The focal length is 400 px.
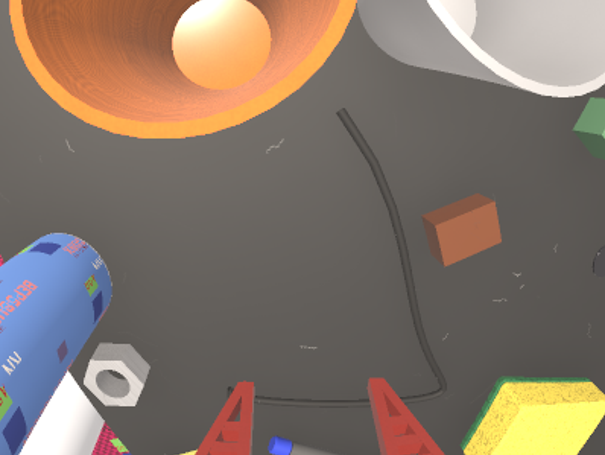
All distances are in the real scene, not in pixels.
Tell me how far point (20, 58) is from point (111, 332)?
0.501 feet

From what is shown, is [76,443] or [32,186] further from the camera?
[76,443]

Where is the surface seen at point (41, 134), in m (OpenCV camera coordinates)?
(-0.126, -0.046, 0.165)

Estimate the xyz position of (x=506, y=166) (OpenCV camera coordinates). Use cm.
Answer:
(10.9, -3.3, 19.6)

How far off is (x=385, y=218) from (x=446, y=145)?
0.157 feet

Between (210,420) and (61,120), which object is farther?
(210,420)

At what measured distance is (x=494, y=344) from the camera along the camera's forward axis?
23.0 centimetres

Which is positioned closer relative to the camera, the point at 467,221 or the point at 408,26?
the point at 408,26

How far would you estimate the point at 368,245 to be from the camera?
200 mm

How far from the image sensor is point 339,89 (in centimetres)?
17.6

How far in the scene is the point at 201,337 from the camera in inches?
8.09

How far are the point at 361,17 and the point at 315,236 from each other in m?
0.106

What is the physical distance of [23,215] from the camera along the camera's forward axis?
17.5 centimetres

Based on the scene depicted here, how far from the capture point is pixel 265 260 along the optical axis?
7.74 inches

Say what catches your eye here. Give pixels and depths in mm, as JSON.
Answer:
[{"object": "nut", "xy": [111, 384], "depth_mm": 201}, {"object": "block", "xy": [462, 229], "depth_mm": 184}, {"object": "cup", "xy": [181, 23], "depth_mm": 156}]

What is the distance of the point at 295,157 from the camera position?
183 mm

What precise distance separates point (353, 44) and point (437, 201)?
0.087 meters

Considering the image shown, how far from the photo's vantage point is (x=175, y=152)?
17.6cm
